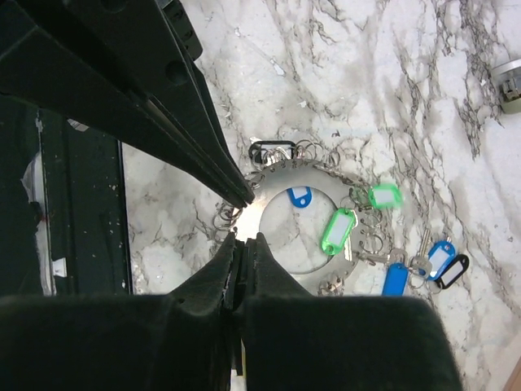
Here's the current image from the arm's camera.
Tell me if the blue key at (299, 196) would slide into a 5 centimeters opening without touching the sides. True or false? true
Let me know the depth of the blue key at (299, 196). 319 millimeters
